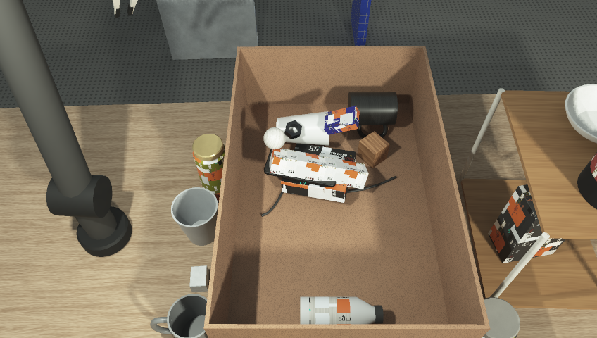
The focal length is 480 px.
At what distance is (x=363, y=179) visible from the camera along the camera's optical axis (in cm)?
95.4

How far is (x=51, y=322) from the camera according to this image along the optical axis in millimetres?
856

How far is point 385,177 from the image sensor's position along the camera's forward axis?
103.2 centimetres

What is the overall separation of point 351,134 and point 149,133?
0.46m

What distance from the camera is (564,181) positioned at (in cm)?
70.5

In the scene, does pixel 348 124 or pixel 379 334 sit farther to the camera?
pixel 348 124

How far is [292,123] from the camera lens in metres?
1.00

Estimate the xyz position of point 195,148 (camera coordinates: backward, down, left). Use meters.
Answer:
(-0.892, -0.037, 0.190)

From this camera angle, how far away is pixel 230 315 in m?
0.86

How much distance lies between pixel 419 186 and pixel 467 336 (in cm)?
37.5

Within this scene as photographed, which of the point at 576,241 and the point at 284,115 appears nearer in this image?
the point at 576,241

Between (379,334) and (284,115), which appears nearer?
(379,334)

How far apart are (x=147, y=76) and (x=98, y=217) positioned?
62.08 inches

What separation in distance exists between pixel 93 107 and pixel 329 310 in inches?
29.78

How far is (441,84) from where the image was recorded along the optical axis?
2.23m

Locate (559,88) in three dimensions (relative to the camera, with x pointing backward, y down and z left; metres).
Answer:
(-2.205, -0.367, -1.188)

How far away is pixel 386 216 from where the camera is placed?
97.6 centimetres
